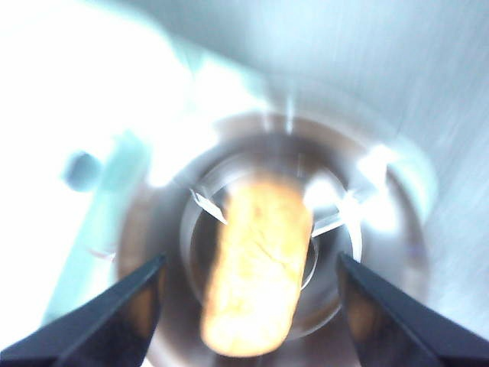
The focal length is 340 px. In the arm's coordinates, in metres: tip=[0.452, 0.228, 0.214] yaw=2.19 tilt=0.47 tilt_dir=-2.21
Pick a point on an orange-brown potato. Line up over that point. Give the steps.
Orange-brown potato: at (257, 264)
Where the gripper would land: (266, 250)
Gap right in the image ≈ -0.005 m
Gap up in the image ≈ -0.007 m
Image right, in the arm's axes = (cos(yaw), sin(yaw)) = (cos(2.19), sin(2.19)) = (-0.580, 0.814)
Image up, in the arm's axes = (-sin(yaw), cos(yaw)) = (-0.814, -0.580)
Move = gap right × image right + gap up × image up = -0.005 × (-0.580, 0.814) + (-0.007) × (-0.814, -0.580) = (0.009, 0.000) m
New position = tip + move = (0.452, 0.228) + (0.009, 0.000) = (0.461, 0.228) m
Length of the move = √(0.009² + 0.000²) = 0.009 m
Lined up before the move (within 0.02 m)? 0.009 < 0.02, so yes
